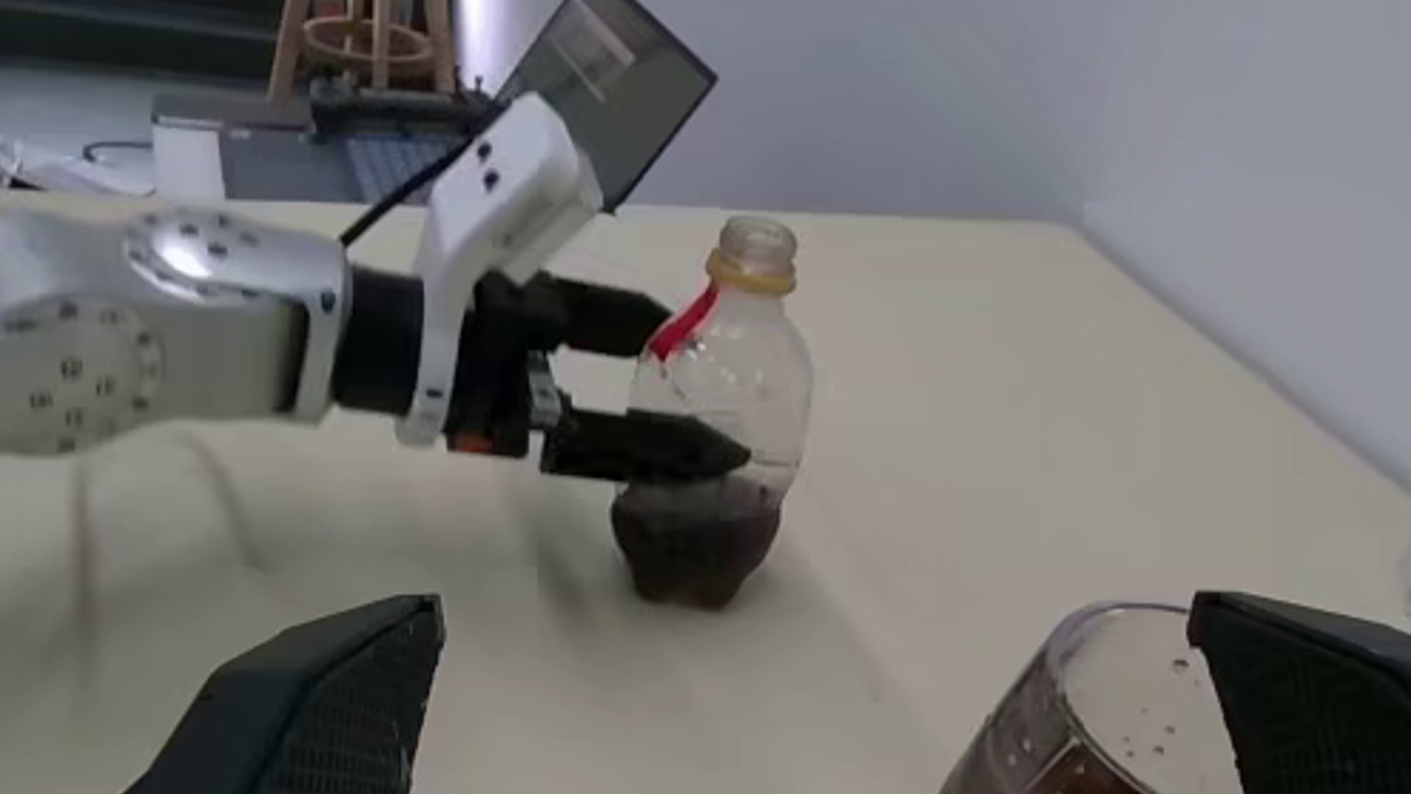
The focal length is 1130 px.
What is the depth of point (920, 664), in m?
0.440
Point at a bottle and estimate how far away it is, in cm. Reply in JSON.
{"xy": [729, 365], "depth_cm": 39.3}
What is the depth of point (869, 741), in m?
0.403
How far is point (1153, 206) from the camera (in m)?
0.785
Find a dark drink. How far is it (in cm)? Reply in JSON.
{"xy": [698, 536], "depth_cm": 41.9}
